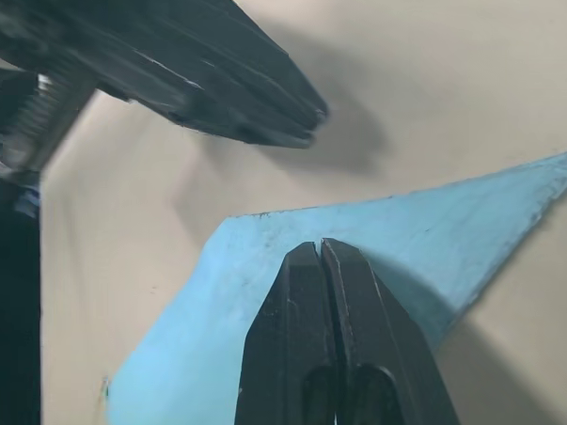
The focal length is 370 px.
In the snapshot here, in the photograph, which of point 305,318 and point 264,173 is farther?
point 264,173

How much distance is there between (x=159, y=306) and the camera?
14.2 cm

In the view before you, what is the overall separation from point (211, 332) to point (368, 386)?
70mm

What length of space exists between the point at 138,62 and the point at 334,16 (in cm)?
9.2

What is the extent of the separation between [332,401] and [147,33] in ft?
0.28

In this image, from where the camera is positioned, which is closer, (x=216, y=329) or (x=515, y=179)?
(x=515, y=179)

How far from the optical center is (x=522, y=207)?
0.256ft

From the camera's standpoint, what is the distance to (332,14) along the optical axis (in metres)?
0.15

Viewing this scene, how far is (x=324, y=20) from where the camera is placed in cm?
14.7

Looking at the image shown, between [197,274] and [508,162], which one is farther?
[197,274]

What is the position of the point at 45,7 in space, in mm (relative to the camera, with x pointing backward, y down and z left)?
(-86, -48, 56)

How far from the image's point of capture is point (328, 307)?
68 mm

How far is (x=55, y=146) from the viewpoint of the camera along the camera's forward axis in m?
0.11

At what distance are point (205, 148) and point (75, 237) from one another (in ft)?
0.35

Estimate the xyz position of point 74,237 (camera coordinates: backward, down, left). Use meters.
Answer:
(-0.215, 0.014, 0.122)

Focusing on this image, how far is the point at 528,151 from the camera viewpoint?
0.273 ft

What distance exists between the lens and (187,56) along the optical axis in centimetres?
8.3

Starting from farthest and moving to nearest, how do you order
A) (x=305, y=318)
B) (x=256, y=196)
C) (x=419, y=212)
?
(x=256, y=196) > (x=419, y=212) > (x=305, y=318)

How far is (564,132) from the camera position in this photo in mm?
81

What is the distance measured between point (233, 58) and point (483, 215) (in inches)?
2.63

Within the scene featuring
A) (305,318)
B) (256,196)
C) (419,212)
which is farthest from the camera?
(256,196)

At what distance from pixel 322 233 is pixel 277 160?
0.124 feet

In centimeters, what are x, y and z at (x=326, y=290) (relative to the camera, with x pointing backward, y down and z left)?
(-7.2, 1.5, -0.8)
